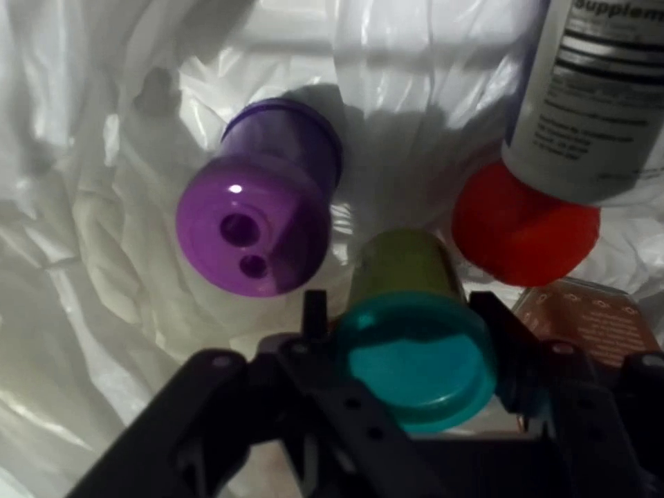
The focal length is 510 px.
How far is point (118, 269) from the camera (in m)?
0.169
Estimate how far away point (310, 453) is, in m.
0.103
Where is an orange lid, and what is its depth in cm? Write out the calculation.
Location: (525, 234)
Endpoints: (457, 199), (581, 260)
Size in pixels = sqrt((581 - 457)**2 + (260 - 199)**2) = 138 px
Real size ~ 4.3 cm
Distance = focal length * real size / size in pixels = 510 * 4.3 / 138 = 15.9 cm
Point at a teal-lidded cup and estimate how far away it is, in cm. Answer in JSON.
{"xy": [414, 344], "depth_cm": 14.4}
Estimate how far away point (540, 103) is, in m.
0.135
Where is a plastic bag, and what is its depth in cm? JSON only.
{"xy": [58, 308], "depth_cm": 14.0}
